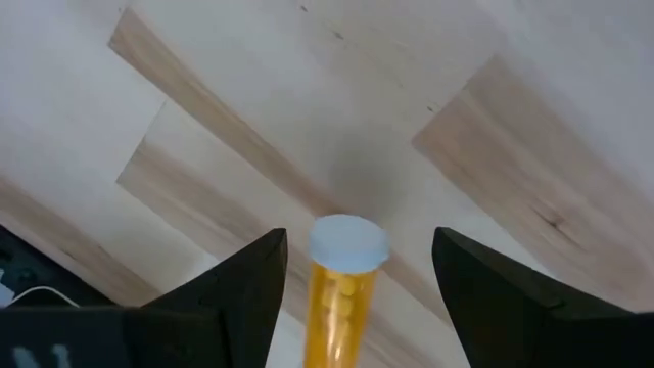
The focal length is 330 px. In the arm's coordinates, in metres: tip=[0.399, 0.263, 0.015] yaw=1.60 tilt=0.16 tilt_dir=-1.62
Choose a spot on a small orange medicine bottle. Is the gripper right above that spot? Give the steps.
Small orange medicine bottle: pixel (348, 246)
Where the gripper would land: (362, 241)
Offset right in the picture ≈ -0.004 m
Offset up in the picture ≈ -0.001 m
Picture right, in the arm's axes = (cos(yaw), sin(yaw)) = (cos(1.60), sin(1.60)) = (-0.029, 1.000)
Picture up, in the arm's axes = (-sin(yaw), cos(yaw)) = (-1.000, -0.029)
Move = offset right × picture right + offset up × picture up = -0.004 × (-0.029, 1.000) + (-0.001) × (-1.000, -0.029) = (0.001, -0.004) m
Goal = tip + move = (0.399, 0.263) + (0.001, -0.004) = (0.400, 0.259) m
Distance to move = √(0.001² + (-0.004)²) = 0.004 m
Lined up (within 0.02 m)? 0.004 < 0.02, so yes
